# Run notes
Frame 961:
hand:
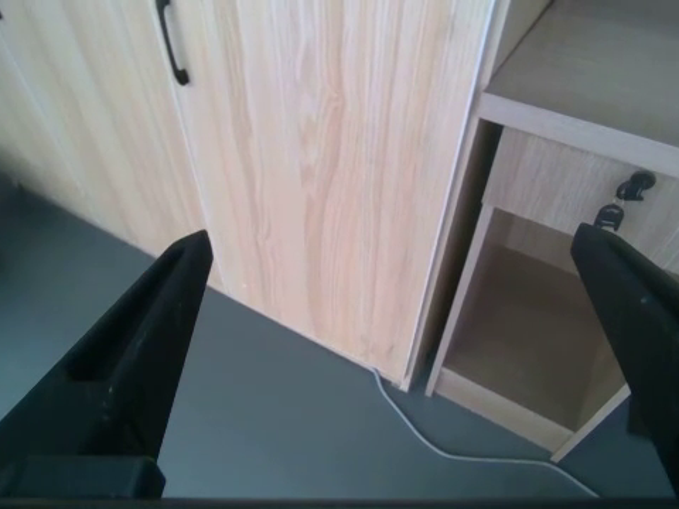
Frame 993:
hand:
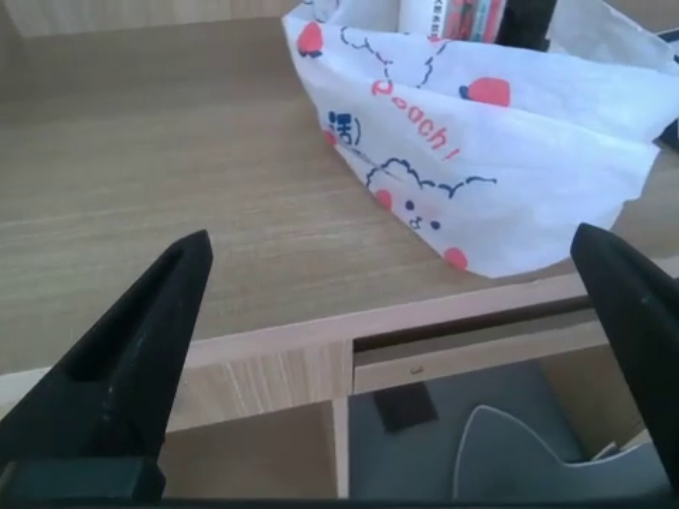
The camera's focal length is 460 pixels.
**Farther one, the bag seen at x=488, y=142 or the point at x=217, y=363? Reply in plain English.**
The point at x=217, y=363, by depth.

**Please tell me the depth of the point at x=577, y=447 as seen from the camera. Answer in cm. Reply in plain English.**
That's 90 cm.

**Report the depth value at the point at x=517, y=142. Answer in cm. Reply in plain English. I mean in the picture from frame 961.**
49 cm, roughly.

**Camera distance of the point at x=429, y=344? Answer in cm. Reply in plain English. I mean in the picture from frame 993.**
The camera is 38 cm from the point at x=429, y=344.

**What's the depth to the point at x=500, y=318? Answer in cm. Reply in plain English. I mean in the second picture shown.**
About 38 cm from the camera.

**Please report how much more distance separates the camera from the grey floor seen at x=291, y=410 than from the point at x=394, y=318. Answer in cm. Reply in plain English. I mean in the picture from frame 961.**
17 cm farther.

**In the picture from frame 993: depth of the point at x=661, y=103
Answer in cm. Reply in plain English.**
Somewhere near 27 cm.

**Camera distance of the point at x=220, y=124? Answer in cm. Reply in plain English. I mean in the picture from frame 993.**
I'd say 42 cm.

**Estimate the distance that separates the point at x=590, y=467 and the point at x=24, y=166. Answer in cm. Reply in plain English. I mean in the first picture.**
Just about 143 cm.

